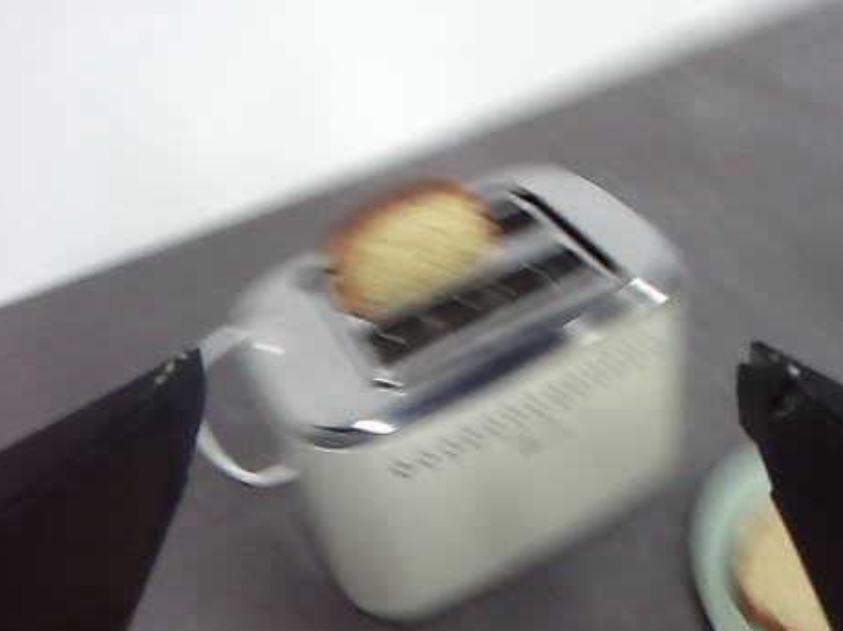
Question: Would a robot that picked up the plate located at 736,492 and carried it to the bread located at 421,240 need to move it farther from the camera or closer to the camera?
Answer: farther

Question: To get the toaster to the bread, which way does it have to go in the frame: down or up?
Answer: up

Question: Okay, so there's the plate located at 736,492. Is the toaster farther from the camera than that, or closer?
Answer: farther

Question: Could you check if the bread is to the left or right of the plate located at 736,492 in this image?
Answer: left

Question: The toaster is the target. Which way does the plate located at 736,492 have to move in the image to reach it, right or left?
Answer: left

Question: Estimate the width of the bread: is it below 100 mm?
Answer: yep

